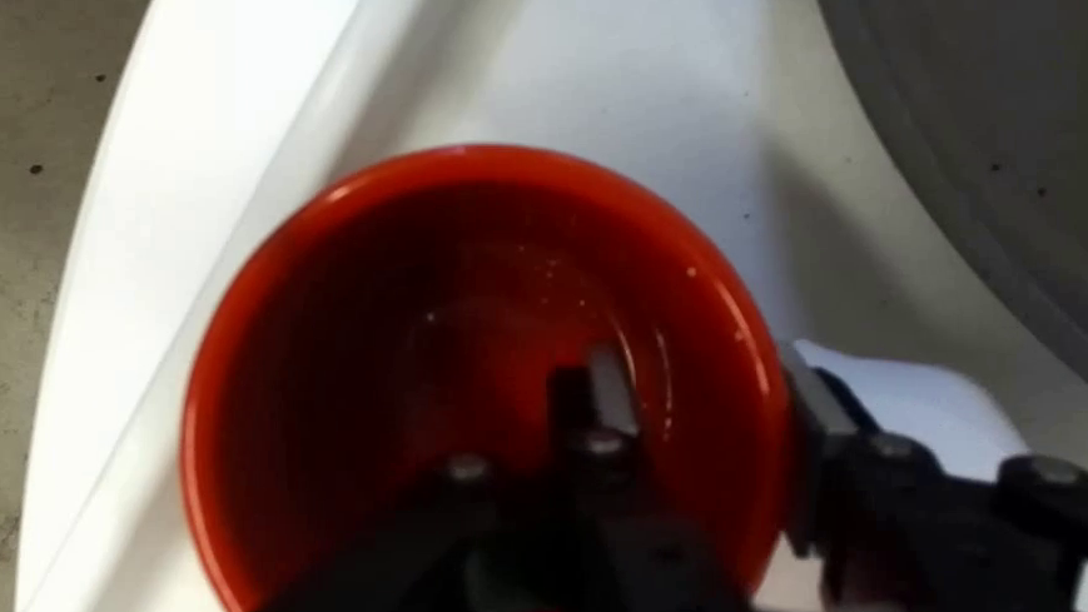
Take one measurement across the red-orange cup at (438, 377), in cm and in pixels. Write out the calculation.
Actual span ≈ 9.2 cm
Edge pixels: (186, 394), (776, 356)
Span in pixels = √((776 − 186)² + (394 − 356)²) = 591 px
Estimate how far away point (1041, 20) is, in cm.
21.8
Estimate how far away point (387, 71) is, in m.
0.20
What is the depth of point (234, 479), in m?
0.15
